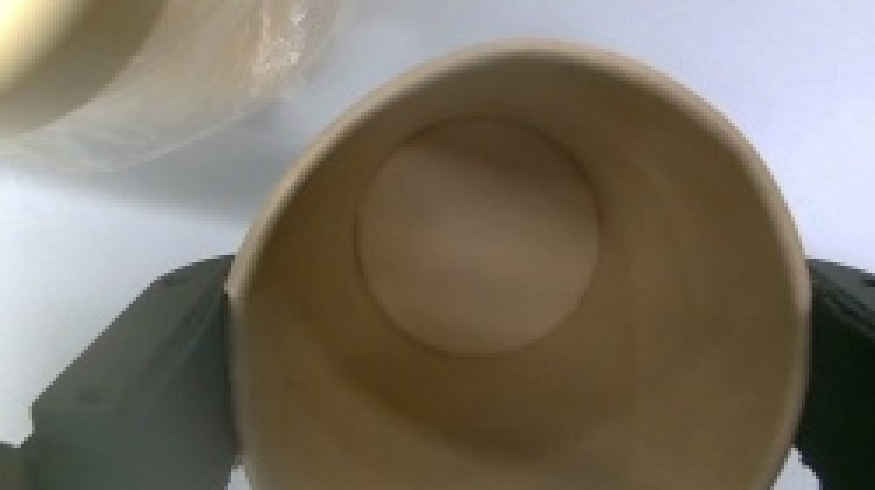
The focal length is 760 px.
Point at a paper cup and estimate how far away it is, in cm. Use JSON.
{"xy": [519, 344], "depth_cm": 18.4}
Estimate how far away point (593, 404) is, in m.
0.154
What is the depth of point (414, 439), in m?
0.148
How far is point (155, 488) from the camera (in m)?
0.071
